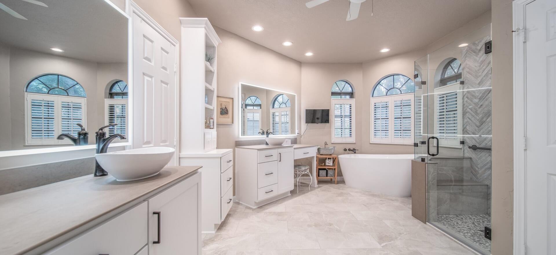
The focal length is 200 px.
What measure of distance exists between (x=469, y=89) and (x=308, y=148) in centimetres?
243

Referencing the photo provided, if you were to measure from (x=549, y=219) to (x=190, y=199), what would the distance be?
2.37 meters

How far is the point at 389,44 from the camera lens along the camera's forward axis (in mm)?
3670

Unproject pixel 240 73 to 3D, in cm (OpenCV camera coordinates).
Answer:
(-64, -91, 331)

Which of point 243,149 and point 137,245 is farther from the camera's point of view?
point 243,149

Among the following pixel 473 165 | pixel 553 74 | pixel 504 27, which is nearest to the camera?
pixel 553 74

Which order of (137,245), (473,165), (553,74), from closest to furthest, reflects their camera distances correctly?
(137,245) → (553,74) → (473,165)

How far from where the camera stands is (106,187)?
85 centimetres

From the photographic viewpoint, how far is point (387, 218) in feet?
8.17

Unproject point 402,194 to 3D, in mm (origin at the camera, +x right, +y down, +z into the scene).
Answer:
(2138, 1152, 3352)

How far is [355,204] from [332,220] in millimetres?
737

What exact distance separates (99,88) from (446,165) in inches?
128

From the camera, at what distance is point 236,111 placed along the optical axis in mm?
3230

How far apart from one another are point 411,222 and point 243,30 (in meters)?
3.56

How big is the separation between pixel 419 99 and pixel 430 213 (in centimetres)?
141

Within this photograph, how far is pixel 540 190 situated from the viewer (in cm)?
136

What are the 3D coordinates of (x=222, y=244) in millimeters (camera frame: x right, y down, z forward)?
(-548, 1156, 1938)

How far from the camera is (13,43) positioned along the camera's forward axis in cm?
78

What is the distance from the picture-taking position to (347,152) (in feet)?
14.9

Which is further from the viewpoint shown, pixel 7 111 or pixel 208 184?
pixel 208 184

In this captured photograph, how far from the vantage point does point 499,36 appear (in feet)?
5.29

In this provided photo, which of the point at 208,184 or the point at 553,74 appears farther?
the point at 208,184

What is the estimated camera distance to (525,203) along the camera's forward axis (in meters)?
1.44
